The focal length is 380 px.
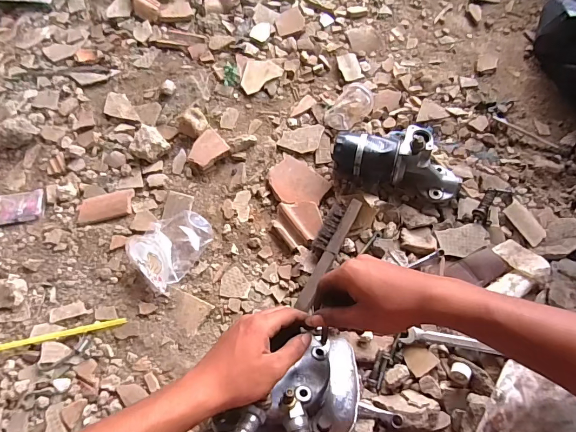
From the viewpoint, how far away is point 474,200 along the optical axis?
2.218 ft

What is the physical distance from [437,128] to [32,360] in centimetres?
81.4

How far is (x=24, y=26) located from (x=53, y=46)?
0.101 metres

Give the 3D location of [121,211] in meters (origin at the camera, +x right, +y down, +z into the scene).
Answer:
(-0.284, -0.009, 0.665)

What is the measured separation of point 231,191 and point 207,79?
264 millimetres

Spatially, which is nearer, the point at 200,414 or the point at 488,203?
the point at 200,414

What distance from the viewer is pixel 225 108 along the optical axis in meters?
0.766

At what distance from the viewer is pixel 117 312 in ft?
1.998

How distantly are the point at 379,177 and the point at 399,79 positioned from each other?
0.287 m

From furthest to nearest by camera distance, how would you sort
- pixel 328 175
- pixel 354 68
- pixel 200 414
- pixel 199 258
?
pixel 354 68
pixel 328 175
pixel 199 258
pixel 200 414

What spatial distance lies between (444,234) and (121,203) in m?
0.563

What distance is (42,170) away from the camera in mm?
724

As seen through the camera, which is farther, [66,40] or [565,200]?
[66,40]

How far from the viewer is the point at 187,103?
2.516 ft

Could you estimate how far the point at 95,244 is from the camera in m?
0.653

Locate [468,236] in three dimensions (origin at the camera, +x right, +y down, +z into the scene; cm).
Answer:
(32.2, 3.5, 64.8)

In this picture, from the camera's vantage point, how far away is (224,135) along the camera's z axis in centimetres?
74.6

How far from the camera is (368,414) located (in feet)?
1.758

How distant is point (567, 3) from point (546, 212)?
449 mm

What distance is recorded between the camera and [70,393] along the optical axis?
56.0 cm

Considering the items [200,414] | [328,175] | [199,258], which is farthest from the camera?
[328,175]

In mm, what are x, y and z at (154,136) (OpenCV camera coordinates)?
(-244, -148, 712)

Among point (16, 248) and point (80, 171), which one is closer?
point (16, 248)
